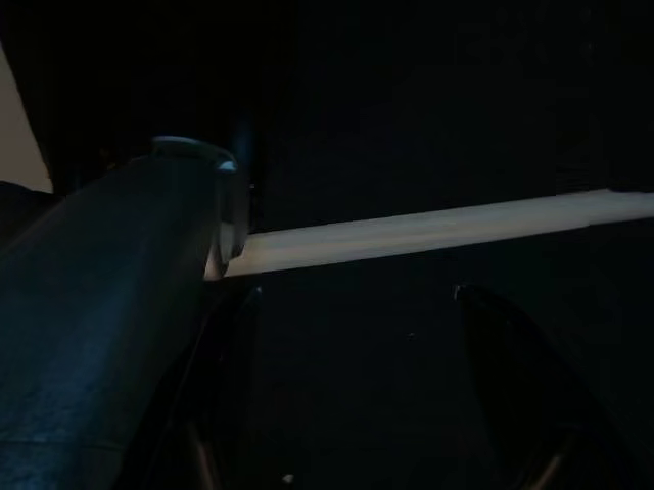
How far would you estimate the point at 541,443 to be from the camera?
2.70 inches

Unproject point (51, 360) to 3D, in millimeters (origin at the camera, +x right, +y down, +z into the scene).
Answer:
(-64, 28, 97)

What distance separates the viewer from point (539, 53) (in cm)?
61.9

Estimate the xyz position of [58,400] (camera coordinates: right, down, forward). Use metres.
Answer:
(-0.059, 0.036, 0.092)

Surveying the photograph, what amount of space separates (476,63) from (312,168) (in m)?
0.290

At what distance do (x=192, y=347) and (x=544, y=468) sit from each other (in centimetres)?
6.3

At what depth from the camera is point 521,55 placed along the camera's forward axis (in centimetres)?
62.1

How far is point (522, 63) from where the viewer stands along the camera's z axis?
620mm

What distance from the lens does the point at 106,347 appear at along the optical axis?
10.3 cm

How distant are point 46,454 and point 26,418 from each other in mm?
10

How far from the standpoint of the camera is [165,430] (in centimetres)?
6.2

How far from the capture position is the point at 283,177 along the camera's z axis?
63.1 cm

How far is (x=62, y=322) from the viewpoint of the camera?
0.344 feet

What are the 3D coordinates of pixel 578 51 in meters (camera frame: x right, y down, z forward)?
(0.380, -0.284, 0.624)

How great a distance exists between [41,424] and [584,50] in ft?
2.529

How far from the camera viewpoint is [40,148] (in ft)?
2.031
